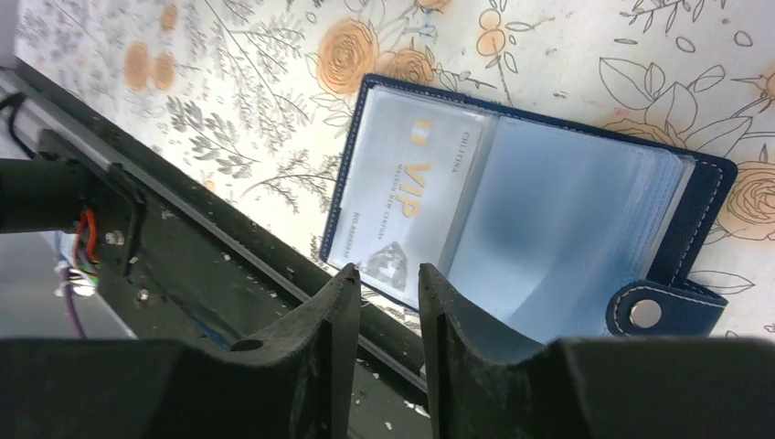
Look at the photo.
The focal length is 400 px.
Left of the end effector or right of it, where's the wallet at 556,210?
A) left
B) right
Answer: B
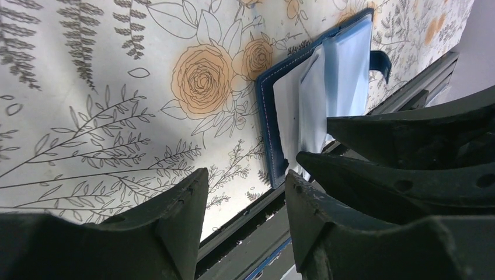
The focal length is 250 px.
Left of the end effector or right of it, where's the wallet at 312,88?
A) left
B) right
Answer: B
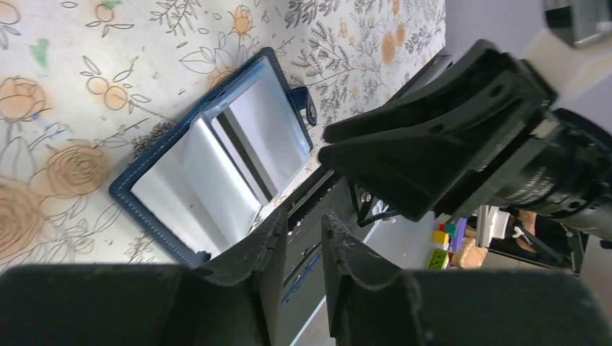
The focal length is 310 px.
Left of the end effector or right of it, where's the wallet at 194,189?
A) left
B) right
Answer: A
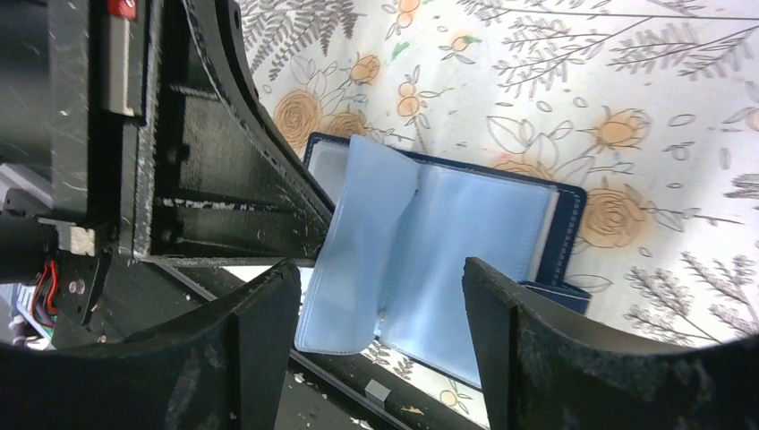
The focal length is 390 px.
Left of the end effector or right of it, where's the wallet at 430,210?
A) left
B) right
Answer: B
